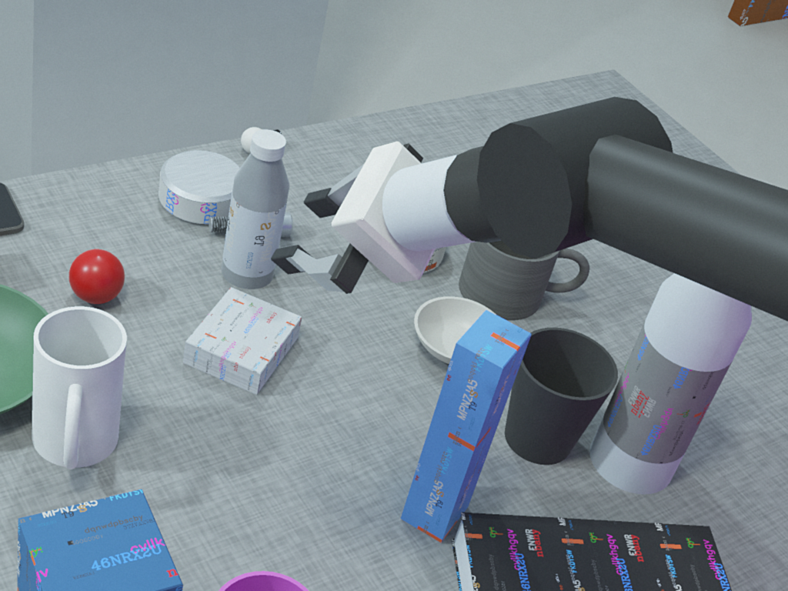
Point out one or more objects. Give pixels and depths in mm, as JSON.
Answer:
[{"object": "bottle", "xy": [668, 384], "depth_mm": 1006}, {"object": "cup", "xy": [549, 412], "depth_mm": 1038}]

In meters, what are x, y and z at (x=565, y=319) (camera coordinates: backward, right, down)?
(-1.247, 0.170, 0.024)

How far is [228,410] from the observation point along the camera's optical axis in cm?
106.5

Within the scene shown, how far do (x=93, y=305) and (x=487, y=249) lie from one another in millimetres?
367

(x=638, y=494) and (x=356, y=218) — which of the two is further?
(x=638, y=494)

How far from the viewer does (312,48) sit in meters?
2.46

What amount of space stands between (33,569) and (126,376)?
0.40m

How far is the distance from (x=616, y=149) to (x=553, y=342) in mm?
519

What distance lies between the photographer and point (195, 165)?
125.9 cm

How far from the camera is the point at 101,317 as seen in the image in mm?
968

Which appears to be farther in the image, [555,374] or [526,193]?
[555,374]

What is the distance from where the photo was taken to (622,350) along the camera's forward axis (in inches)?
48.37

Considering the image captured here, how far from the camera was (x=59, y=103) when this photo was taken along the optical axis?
2.22 metres

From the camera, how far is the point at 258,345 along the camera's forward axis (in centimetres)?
109.3

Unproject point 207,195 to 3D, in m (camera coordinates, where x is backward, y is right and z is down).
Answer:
(-1.225, -0.182, -0.097)

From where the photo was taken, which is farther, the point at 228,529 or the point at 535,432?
the point at 535,432

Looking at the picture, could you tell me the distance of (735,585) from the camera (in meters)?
1.03

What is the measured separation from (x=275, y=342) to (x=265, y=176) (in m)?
0.15
